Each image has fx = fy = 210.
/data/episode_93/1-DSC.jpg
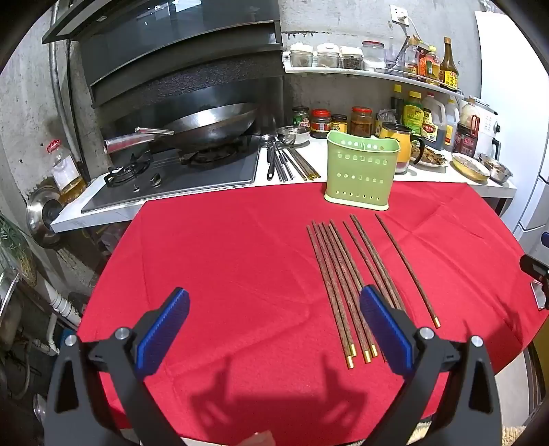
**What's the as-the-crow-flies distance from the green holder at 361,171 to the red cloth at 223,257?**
~0.292m

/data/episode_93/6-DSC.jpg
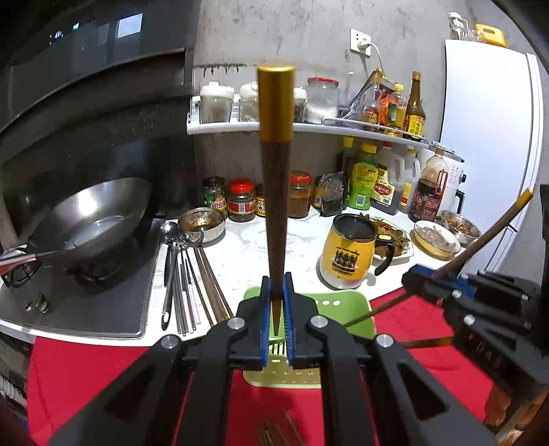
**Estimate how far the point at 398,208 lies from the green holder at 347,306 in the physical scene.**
~0.645m

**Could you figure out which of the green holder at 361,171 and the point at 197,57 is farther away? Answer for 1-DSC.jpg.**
the point at 197,57

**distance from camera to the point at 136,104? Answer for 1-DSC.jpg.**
~0.667m

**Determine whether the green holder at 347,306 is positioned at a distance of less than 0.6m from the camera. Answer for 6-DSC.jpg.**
yes

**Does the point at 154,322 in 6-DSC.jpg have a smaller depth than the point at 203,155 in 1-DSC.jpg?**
yes

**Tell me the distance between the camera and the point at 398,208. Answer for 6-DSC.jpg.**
~0.717m

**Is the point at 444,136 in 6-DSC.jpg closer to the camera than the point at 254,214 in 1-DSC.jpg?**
no

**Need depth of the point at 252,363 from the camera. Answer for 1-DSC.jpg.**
~0.213m

